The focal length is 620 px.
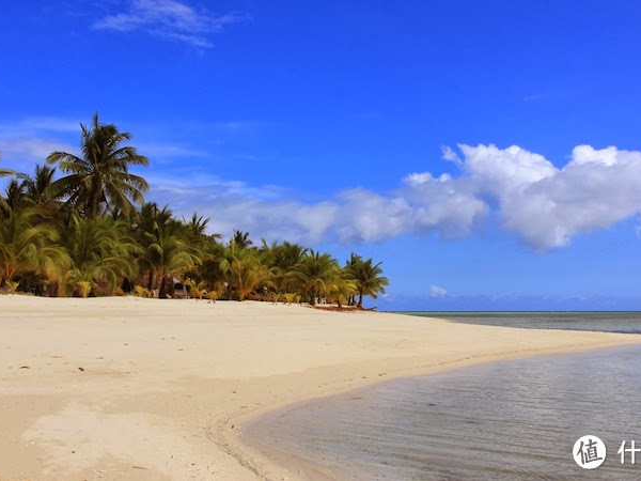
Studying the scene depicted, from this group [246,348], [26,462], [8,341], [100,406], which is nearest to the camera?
[26,462]

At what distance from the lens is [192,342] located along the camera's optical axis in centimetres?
1427

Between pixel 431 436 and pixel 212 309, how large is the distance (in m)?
17.6

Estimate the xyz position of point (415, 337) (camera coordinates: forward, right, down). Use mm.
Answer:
(21233, 3222, 3297)

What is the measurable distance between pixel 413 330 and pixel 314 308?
41.8 ft

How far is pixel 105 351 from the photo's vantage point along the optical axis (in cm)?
1204

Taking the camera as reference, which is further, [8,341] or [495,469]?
[8,341]

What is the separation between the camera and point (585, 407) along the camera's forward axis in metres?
9.87

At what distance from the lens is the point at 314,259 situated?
150ft

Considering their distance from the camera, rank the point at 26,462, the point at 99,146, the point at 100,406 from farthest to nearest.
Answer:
1. the point at 99,146
2. the point at 100,406
3. the point at 26,462

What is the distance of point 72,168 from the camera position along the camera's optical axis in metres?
38.8

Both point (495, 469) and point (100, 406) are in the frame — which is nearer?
point (495, 469)

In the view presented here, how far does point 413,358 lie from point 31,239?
18.7 m

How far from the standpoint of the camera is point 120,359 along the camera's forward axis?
37.2 ft

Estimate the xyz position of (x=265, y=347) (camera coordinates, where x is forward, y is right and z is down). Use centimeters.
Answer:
(1478, -130, 254)

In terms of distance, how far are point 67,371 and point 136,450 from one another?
4676mm

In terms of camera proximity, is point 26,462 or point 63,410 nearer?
point 26,462

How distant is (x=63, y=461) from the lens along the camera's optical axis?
5288 mm

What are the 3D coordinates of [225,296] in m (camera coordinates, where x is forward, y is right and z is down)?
(40.82, -6.17, 3.67)

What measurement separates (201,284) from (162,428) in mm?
34451

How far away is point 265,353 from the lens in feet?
45.8

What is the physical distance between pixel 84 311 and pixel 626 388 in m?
14.8

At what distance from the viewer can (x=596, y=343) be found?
84.5ft
